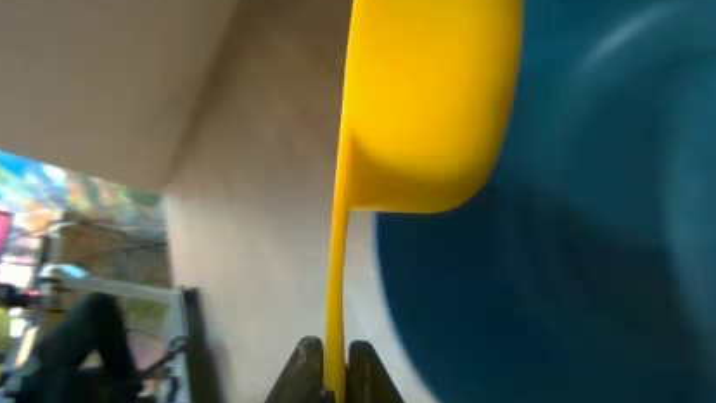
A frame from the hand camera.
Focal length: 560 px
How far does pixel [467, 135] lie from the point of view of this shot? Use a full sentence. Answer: Pixel [467, 135] lies at roughly 8.7 cm from the camera.
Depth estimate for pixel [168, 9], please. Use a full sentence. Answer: The depth of pixel [168, 9] is 86.0 cm.
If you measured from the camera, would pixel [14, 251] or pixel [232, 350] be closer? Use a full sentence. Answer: Checking pixel [14, 251] against pixel [232, 350], the one with less depth is pixel [232, 350].
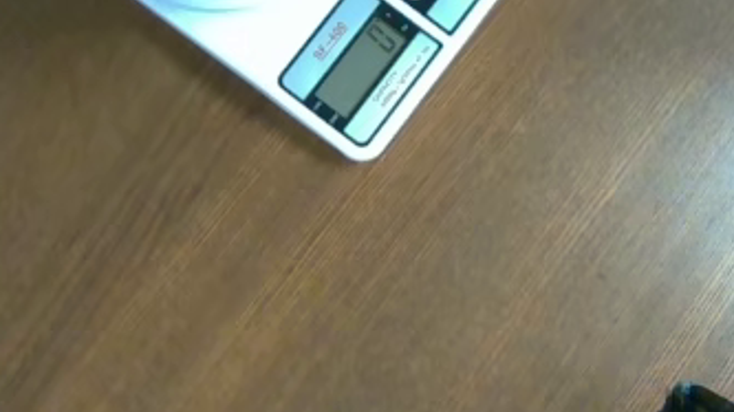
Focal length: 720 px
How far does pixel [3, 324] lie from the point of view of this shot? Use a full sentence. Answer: Pixel [3, 324] lies at roughly 35.5 cm from the camera.
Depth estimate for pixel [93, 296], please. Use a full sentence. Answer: The depth of pixel [93, 296] is 35.7 cm.
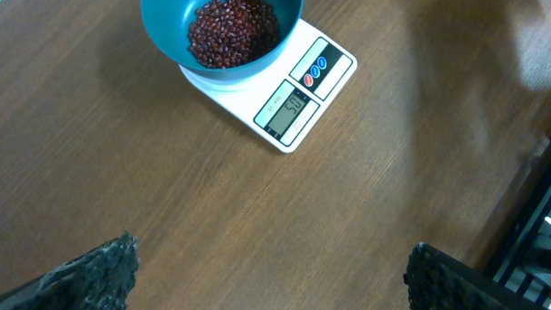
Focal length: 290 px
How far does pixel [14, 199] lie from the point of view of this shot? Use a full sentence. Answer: Pixel [14, 199] lies at roughly 37.3 cm from the camera.
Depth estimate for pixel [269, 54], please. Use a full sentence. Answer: The depth of pixel [269, 54] is 28.5 cm.
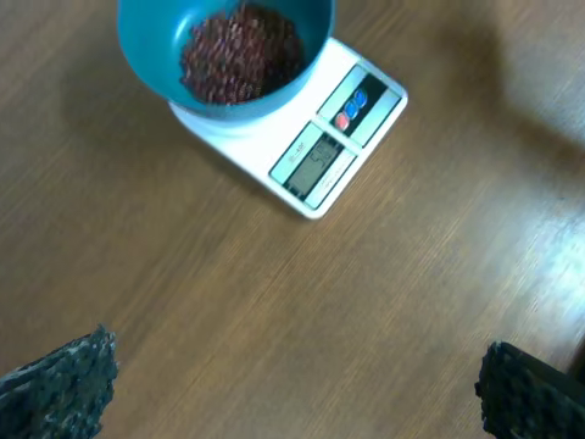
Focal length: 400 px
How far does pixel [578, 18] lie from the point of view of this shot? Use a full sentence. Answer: Pixel [578, 18] lies at roughly 39.5 cm from the camera.
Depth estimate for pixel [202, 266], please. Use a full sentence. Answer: The depth of pixel [202, 266] is 36.9 cm.
